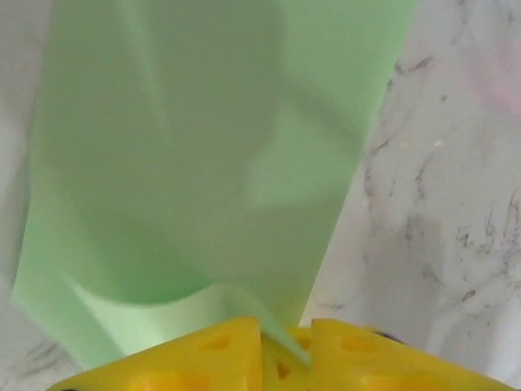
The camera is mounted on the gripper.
Is the fingertip distance to the green sheet near x=223, y=52 shorter than 40 mm?
A. No
B. Yes
A
